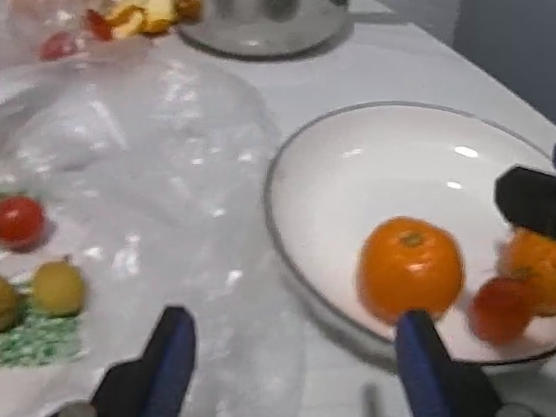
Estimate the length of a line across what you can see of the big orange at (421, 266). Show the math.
Physical size ≈ 4.3 cm
Endpoints: (357, 275), (462, 261)
Size in pixels = √((462 - 357)² + (275 - 261)²) = 106 px
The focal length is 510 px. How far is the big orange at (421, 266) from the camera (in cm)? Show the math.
Distance from the camera = focal length · physical size / size in pixels = 510 · 4.3 / 106 = 20.7 cm
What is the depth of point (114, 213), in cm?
23.8
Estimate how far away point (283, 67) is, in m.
0.393
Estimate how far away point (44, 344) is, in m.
0.194
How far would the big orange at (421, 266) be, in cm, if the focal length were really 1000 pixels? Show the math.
Distance from the camera = focal length · physical size / size in pixels = 1000 · 4.3 / 106 = 40.6 cm
